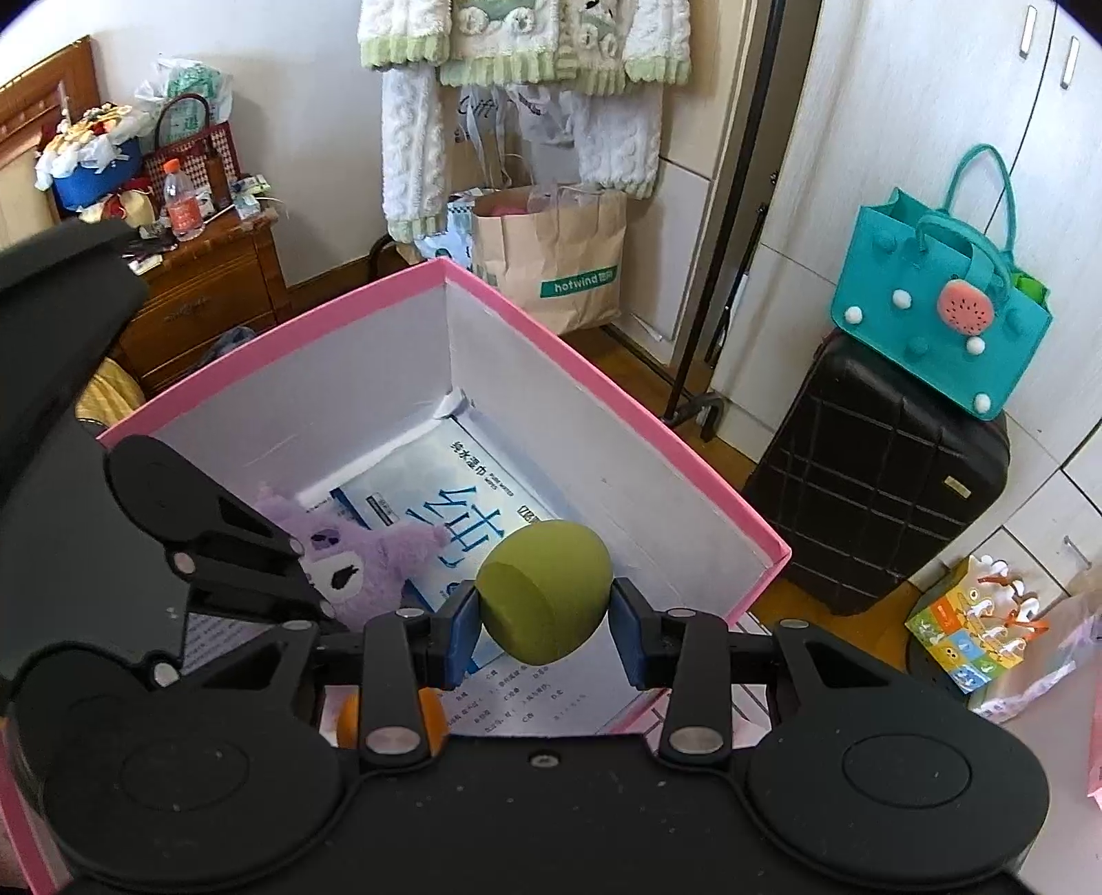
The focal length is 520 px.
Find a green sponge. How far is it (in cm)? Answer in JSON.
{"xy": [545, 591], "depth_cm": 12.5}
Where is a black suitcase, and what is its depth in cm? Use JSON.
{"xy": [875, 482], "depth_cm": 65.8}
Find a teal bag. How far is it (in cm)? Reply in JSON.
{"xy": [937, 303], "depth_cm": 47.2}
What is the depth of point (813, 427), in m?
0.700
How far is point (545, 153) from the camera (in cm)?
115.3
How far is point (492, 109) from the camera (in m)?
1.115
